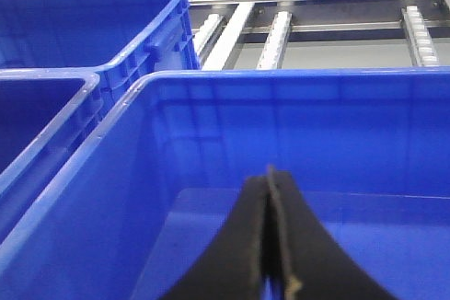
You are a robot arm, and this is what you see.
(1) What direction, left or right, puts the gripper in line with the blue bin at (424,167)?
Solution: right
(2) Report the depth value at the blue bin at (424,167). Answer in metres. Digits only.
Solution: 0.491
